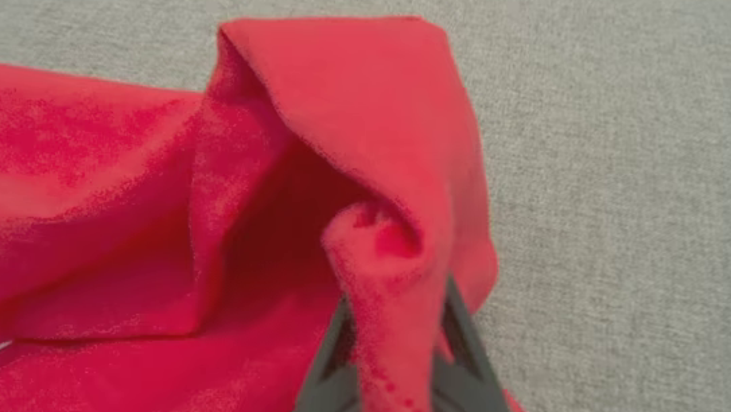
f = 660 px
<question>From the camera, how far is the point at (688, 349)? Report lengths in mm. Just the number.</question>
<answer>156</answer>
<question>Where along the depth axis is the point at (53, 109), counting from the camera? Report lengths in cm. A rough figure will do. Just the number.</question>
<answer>18</answer>
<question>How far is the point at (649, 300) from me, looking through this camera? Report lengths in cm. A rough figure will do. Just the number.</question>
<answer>17</answer>
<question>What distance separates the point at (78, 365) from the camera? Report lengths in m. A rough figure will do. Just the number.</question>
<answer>0.14</answer>
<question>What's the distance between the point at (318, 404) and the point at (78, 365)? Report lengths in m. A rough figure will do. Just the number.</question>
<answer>0.09</answer>
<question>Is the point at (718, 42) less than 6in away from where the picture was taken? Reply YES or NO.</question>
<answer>NO</answer>
